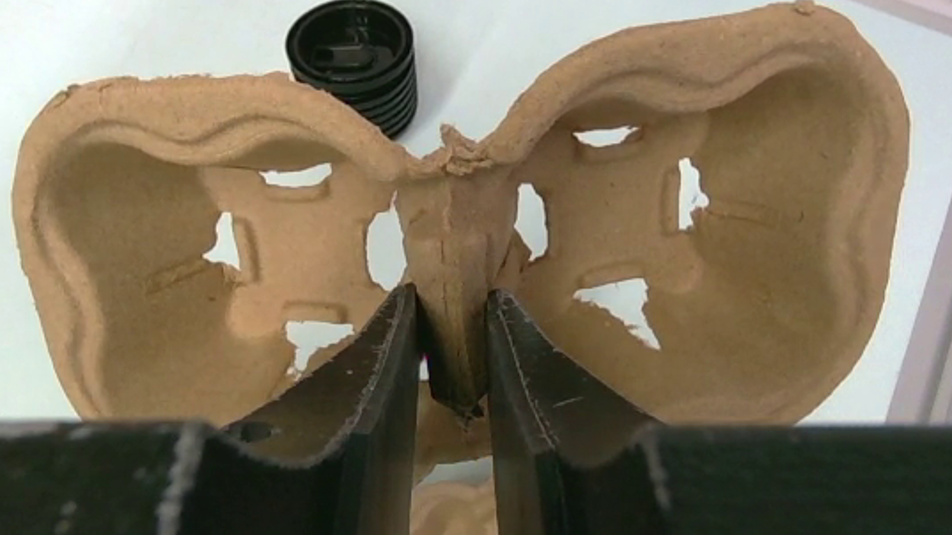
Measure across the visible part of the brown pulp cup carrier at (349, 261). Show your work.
Physical size ≈ 20.1 cm
Edge pixels: (35, 297), (897, 199)
Size in the image = sqrt((897 - 35)^2 + (297 - 199)^2) = 868 px
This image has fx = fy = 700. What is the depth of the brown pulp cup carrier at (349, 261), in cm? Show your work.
Distance from the camera = focal length * physical size / size in the image = 700 * 20.1 / 868 = 16.2 cm
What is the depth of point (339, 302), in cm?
19.3
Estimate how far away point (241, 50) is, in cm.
59.6
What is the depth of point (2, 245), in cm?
53.7
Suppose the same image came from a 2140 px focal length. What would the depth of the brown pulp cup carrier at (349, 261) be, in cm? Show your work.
Distance from the camera = focal length * physical size / size in the image = 2140 * 20.1 / 868 = 49.6 cm
